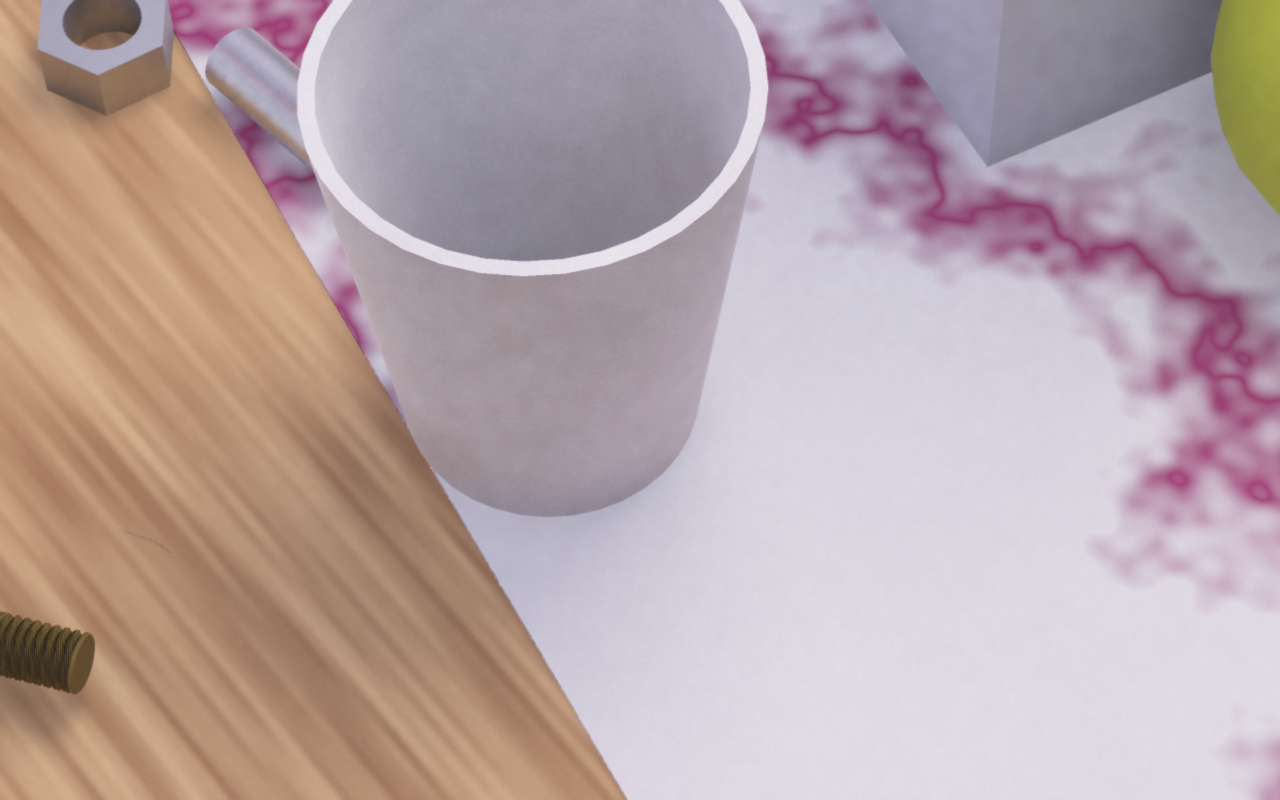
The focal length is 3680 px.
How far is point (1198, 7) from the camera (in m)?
0.740
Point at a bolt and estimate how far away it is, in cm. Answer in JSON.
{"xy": [45, 653], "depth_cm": 66.9}
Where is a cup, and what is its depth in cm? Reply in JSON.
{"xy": [539, 181], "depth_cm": 71.0}
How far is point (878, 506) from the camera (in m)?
0.702
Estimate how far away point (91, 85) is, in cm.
75.4
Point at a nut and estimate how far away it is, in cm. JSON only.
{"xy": [108, 68], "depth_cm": 75.1}
